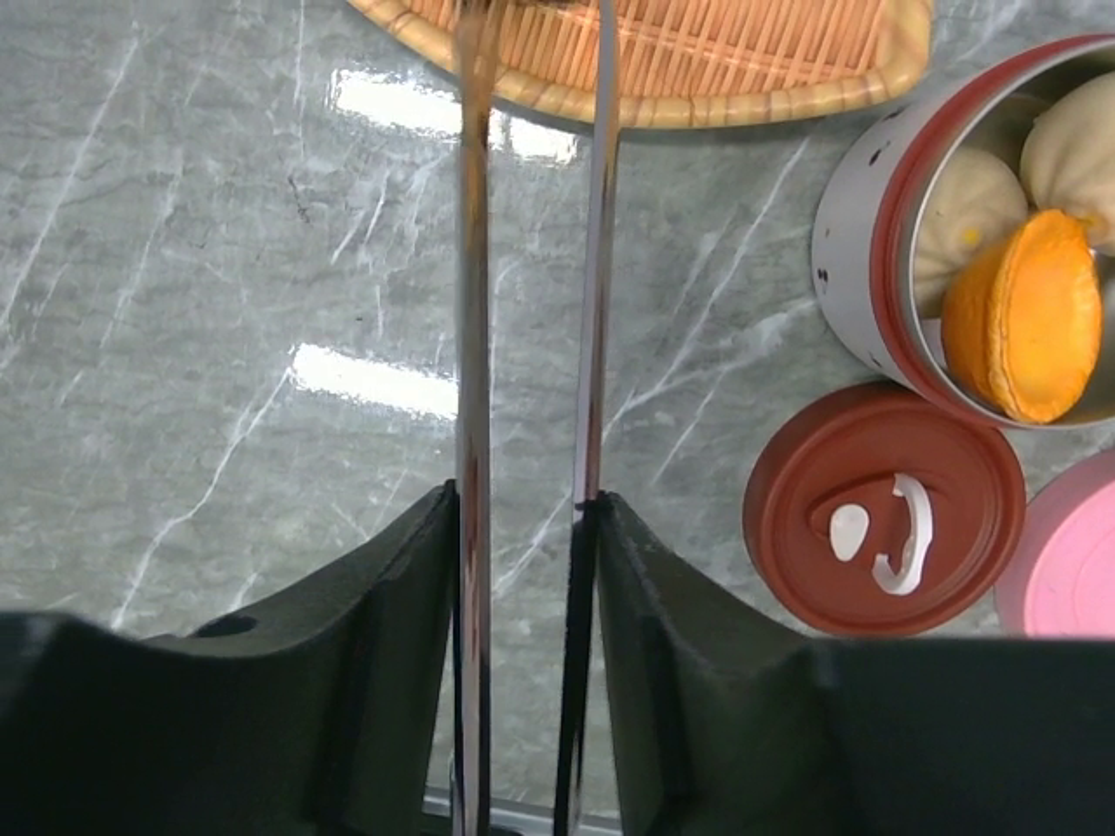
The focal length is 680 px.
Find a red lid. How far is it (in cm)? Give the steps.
Location: (884, 505)
Edge pixels: (757, 461), (1000, 572)
Apparent size = sqrt((1000 - 757)^2 + (572 - 461)^2) = 267 px
Actual size ≈ 11.5 cm
Depth = focal length * actual size / apparent size = 680 * 11.5 / 267 = 29.3 cm
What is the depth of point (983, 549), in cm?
28.9
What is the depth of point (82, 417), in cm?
28.9
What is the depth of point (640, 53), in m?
0.236
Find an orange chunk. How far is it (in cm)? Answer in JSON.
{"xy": [1028, 331], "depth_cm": 21.2}
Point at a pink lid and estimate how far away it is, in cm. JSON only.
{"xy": [1054, 591], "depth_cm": 29.4}
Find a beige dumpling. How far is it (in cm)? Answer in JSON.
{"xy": [978, 204], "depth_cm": 21.7}
